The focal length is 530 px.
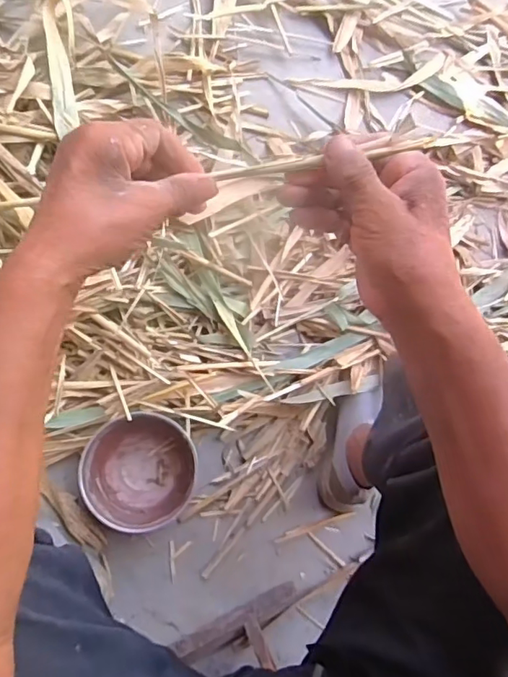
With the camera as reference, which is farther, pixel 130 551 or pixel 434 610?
pixel 130 551

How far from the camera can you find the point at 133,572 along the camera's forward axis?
2.603ft

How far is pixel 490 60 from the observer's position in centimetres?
106.1

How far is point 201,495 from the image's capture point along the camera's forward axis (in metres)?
0.805

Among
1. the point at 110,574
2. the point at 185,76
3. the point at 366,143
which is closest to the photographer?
the point at 366,143

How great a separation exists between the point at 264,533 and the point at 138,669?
1.344 feet

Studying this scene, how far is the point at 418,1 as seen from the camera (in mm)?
1050

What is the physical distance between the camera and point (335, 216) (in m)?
0.370

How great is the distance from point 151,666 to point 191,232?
0.558 meters

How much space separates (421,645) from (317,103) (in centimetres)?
88.7

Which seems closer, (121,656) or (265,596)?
(121,656)

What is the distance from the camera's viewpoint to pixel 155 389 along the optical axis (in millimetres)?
780

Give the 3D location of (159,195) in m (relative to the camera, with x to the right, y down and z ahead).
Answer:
(-0.059, -0.089, 0.331)

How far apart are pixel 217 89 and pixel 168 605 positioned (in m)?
0.834

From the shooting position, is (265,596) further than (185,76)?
No

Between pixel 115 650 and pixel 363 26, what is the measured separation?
42.41 inches

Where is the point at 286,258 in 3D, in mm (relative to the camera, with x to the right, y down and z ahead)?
(51, -128, 846)

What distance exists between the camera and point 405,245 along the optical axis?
306 millimetres

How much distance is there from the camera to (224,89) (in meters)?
0.910

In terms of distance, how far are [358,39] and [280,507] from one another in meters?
0.869

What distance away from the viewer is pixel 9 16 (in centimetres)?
83.8

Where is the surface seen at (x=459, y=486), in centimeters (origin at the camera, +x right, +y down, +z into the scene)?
(13.5, 9.7, 34.8)

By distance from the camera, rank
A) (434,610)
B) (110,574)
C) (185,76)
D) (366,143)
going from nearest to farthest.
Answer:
(366,143)
(434,610)
(110,574)
(185,76)
